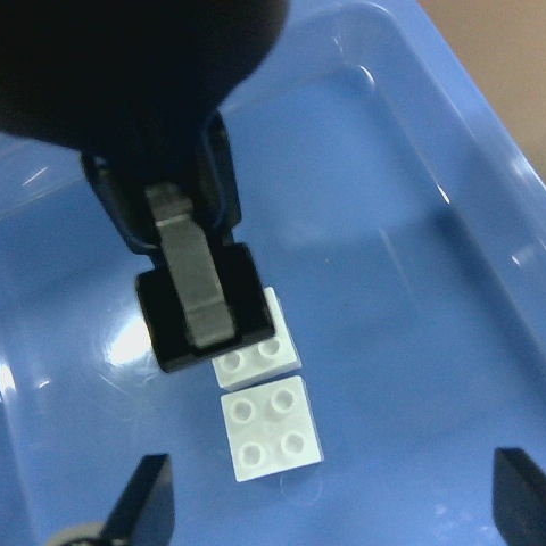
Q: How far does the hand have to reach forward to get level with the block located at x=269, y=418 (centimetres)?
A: 3.3 centimetres.
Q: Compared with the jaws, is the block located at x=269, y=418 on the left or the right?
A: Left.
